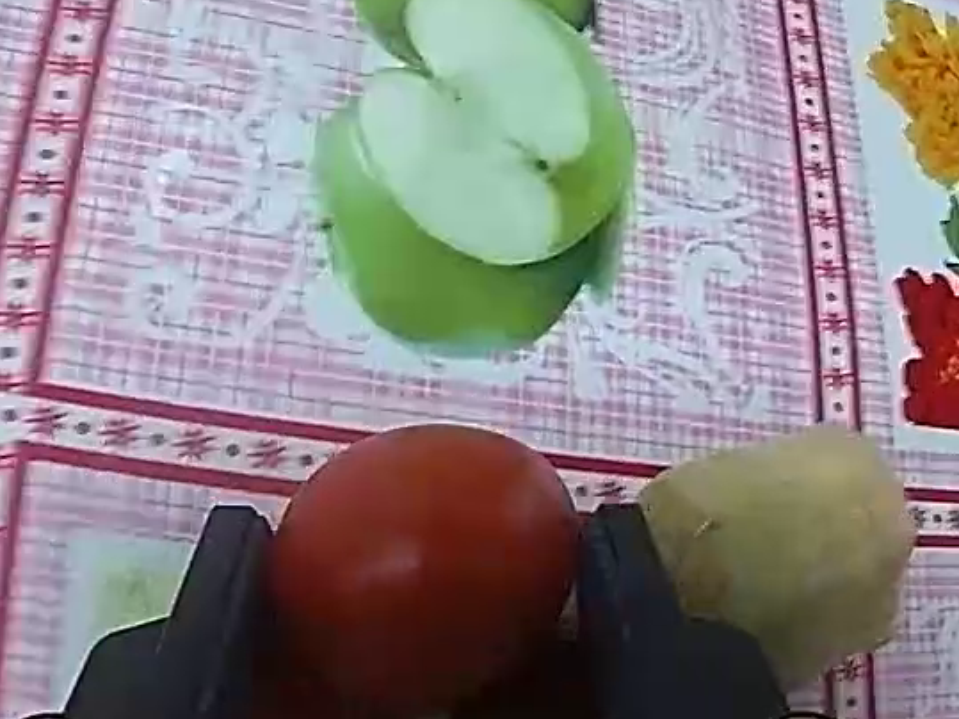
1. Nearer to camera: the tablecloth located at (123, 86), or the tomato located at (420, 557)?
The tomato
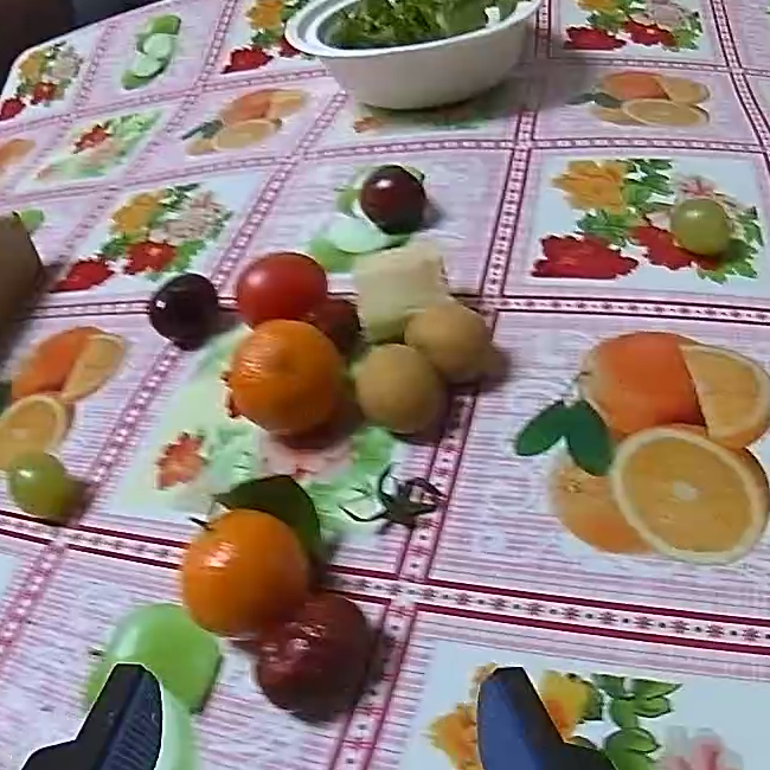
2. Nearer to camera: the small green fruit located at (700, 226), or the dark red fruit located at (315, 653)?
The dark red fruit
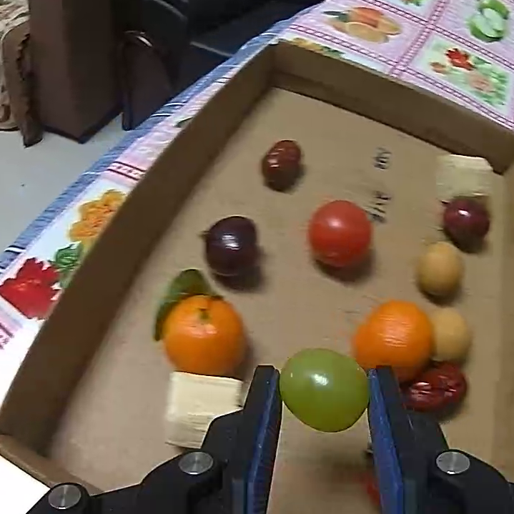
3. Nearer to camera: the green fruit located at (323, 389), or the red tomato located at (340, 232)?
The green fruit
